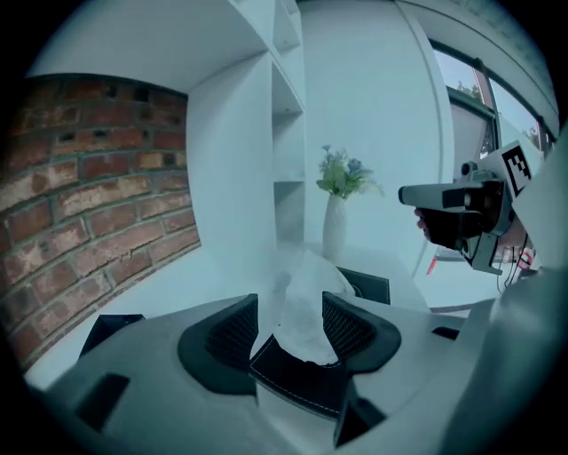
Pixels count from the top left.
Work out how far the spot at x=203, y=276 is from the camera's viewpoint. [millimetres]
Around 304 mm.
How far is the spot at x=398, y=139 from the spot at x=165, y=213? [millimetres]
Around 916 mm.
How far off is the spot at x=267, y=268 from whoever took this picture? [millimetres]
Around 282 mm.
depth of the spot at x=310, y=116
[millimetres]
Around 517 mm.
What's the camera depth reading for the spot at x=237, y=150? [millimetres]
Around 212 mm.
How far is the spot at x=165, y=213 from where the picture was taken? [millimetres]
Around 283 mm.
Estimate how far from the lens the spot at x=398, y=139 is. [millimetres]
Around 435 mm.
Let me know the depth of the spot at x=322, y=114. [millimetres]
Around 505 mm.
